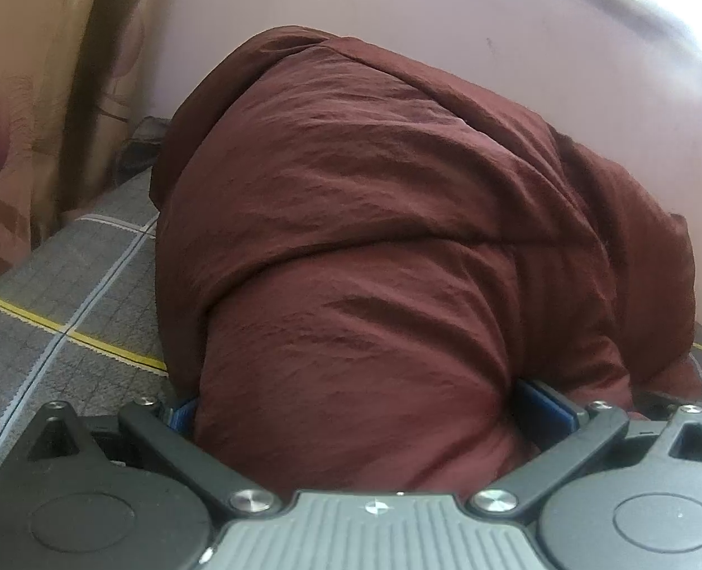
1. From the camera, how far is the spot at pixel column 139, row 268?
about 25.6 centimetres
2. I'm trying to figure out if the spot at pixel column 199, row 461 or the spot at pixel column 135, row 261 is closer to the camera. Which?
the spot at pixel column 199, row 461
3. depth from camera for the spot at pixel column 267, row 561
about 4.7 centimetres
4. How much distance separates the camera from the spot at pixel column 318, row 536?
about 5.3 centimetres
